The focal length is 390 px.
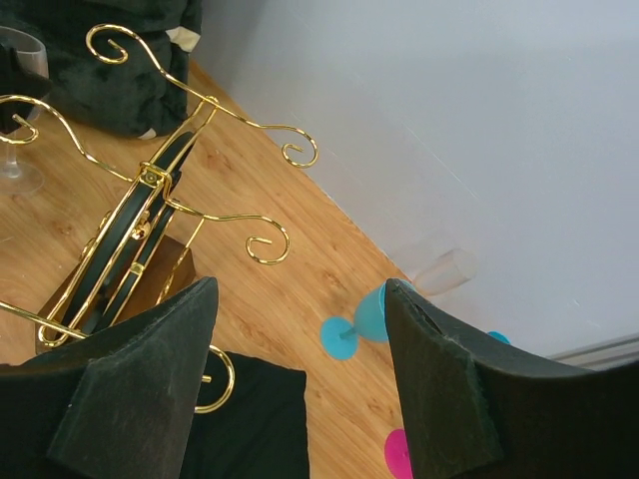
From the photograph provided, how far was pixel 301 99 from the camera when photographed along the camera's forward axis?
0.728 metres

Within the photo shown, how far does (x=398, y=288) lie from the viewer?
5.10 inches

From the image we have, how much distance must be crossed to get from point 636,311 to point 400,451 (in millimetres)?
435

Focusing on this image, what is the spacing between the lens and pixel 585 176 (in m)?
0.547

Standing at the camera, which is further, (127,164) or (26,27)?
(127,164)

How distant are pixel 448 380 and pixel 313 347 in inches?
22.55

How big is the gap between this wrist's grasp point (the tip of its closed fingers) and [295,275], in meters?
0.535

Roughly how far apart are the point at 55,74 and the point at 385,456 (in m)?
0.720

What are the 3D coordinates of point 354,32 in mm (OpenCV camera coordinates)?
(60, -323, 609)

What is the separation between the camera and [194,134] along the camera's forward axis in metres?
0.351

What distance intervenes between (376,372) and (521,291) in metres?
0.301

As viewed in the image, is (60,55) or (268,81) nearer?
(60,55)

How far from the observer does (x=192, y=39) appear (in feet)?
1.966

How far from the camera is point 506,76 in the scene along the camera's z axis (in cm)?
53.3

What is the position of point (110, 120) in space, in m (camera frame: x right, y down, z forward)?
(-0.309, -0.175, 0.577)

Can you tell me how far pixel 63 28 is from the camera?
18.32 inches

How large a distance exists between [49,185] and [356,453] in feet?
1.950

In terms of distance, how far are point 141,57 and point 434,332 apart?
1.942ft

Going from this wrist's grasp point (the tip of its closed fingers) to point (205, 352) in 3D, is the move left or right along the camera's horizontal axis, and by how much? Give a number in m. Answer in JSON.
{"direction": "left", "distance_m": 0.032}

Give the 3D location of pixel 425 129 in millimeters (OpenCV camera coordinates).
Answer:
(178, -176, 632)

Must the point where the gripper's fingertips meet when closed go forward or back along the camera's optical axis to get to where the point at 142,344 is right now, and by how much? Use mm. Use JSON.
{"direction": "back", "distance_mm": 64}

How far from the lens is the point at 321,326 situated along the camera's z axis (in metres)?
0.658

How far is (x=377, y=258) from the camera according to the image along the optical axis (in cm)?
80.5

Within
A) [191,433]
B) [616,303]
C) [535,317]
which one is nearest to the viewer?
[191,433]

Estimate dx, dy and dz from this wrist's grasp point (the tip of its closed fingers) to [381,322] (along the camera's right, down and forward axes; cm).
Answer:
(9.5, 9.7, 37.7)

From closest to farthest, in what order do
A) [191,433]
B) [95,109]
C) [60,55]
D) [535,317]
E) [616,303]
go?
1. [191,433]
2. [60,55]
3. [95,109]
4. [616,303]
5. [535,317]

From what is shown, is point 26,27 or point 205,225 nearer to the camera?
point 26,27
